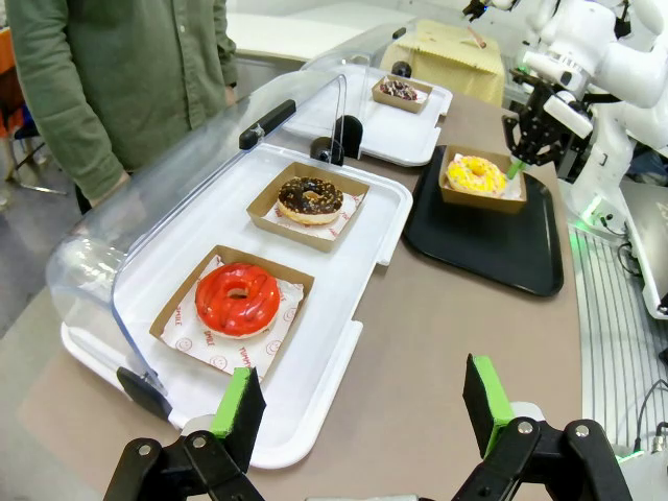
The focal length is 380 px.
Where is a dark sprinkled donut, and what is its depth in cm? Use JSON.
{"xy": [305, 195], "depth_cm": 52.4}
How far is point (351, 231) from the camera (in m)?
0.53
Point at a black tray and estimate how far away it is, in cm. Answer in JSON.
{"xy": [511, 249], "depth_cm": 55.4}
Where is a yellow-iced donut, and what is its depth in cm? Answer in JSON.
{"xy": [472, 174], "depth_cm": 55.6}
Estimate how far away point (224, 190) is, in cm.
55.6
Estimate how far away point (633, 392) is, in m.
0.53
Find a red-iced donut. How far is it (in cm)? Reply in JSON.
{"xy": [237, 297], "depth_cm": 39.3}
